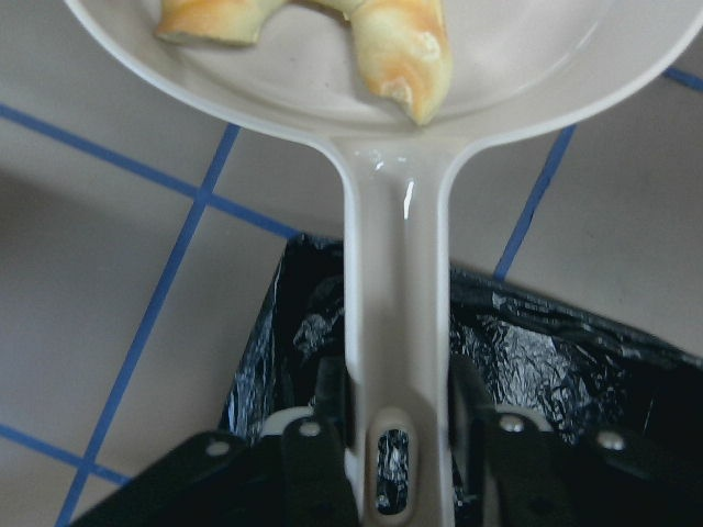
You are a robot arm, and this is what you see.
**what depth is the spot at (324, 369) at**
About 147mm.

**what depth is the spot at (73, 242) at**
About 405mm.

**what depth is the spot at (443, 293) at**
About 148mm.

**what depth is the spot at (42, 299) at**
About 406mm.

